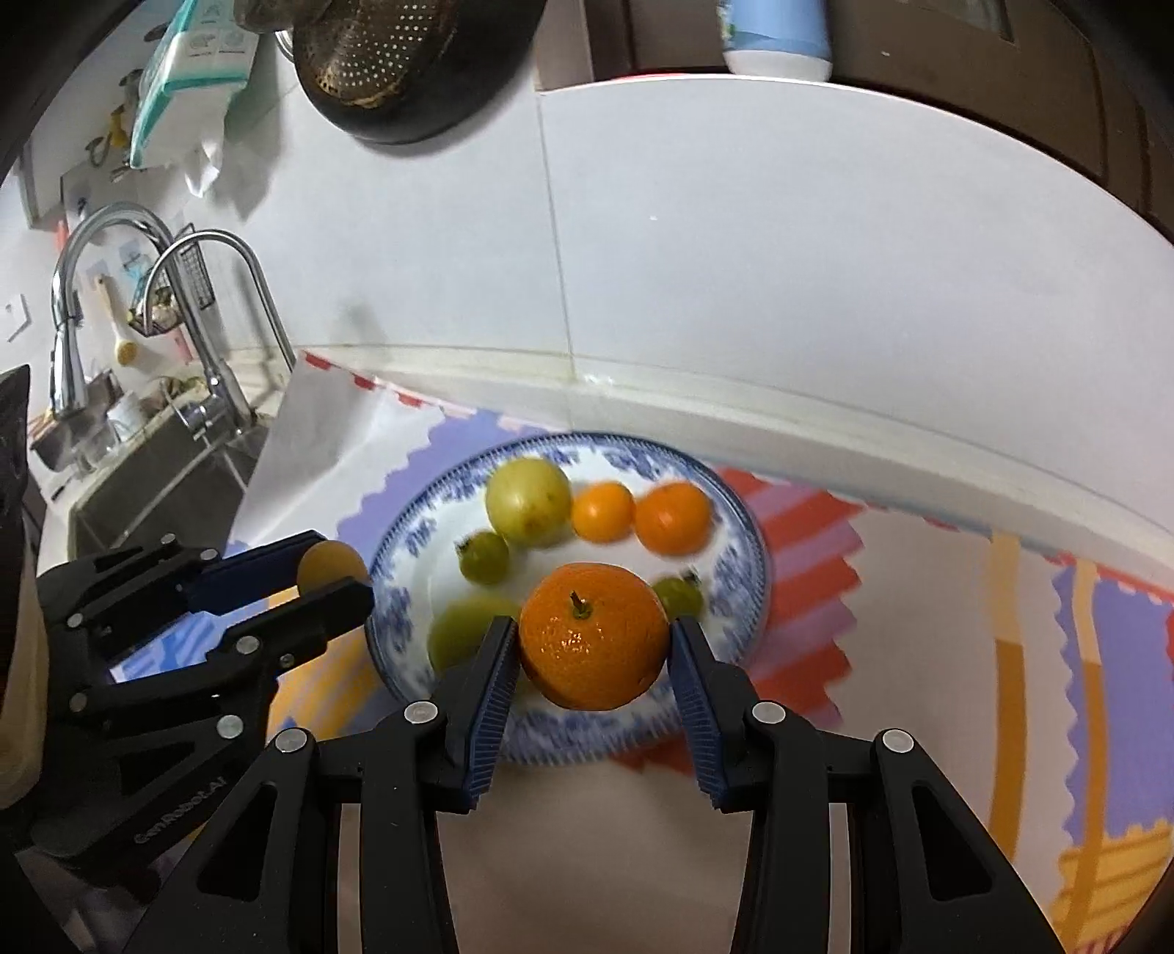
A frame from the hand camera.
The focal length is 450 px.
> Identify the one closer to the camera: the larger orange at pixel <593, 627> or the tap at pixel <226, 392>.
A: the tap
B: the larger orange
B: the larger orange
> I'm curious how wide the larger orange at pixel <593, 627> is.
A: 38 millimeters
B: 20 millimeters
A: 38 millimeters
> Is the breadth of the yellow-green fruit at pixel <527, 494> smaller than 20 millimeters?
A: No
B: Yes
A: No
